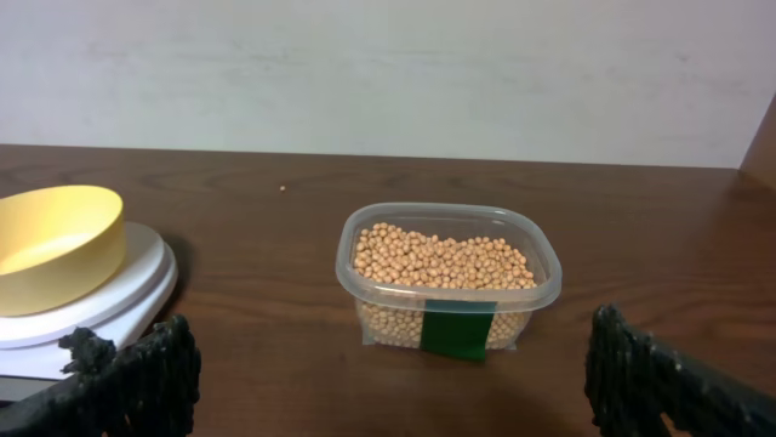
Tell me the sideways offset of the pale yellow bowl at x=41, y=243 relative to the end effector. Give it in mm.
Left 284mm
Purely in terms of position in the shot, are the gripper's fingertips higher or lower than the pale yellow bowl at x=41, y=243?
Lower
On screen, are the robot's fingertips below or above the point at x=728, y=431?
Above
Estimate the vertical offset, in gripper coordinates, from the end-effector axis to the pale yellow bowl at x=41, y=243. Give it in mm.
Down 83mm
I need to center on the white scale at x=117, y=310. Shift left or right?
Left
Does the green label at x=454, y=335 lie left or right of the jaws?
Right
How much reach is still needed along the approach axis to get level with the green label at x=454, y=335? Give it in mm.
Approximately 147mm
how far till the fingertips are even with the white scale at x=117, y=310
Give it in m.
Approximately 0.160m
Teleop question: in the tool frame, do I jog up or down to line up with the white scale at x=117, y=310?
Down
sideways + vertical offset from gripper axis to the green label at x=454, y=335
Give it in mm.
Right 48mm, down 121mm
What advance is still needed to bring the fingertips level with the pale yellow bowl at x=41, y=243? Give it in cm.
Approximately 20.9cm
